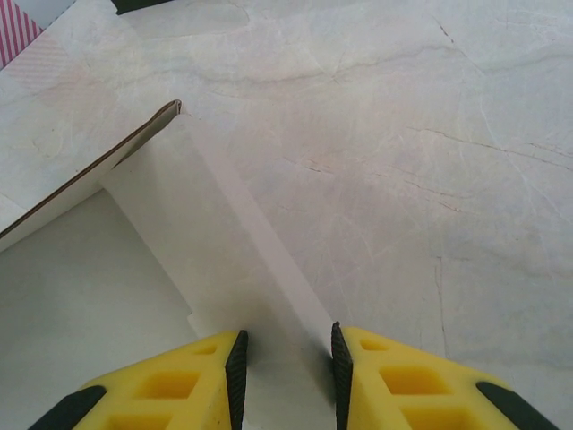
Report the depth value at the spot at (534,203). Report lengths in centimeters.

Approximately 14.4 centimeters.

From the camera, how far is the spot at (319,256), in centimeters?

The camera is 17.0 centimeters from the spot at (319,256).

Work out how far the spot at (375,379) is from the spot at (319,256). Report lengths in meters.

The distance is about 0.107 meters.

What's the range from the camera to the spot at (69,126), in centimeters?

Roughly 32.9 centimeters from the viewpoint.

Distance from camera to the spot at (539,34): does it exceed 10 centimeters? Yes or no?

yes

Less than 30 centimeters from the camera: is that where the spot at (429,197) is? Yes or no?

yes

